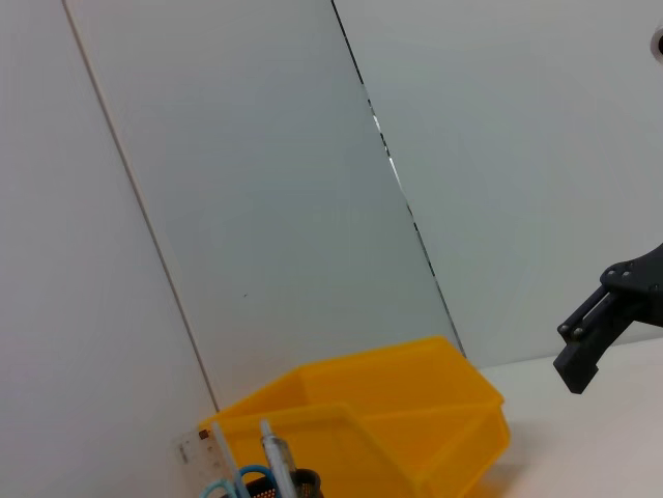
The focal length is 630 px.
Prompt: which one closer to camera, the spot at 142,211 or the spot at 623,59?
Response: The spot at 142,211.

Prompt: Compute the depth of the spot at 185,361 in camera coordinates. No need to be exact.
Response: 545mm.

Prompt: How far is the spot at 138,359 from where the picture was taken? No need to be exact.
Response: 515mm.

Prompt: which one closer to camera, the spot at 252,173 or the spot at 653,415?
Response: The spot at 653,415.

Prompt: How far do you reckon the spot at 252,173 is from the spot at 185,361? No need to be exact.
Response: 213mm.

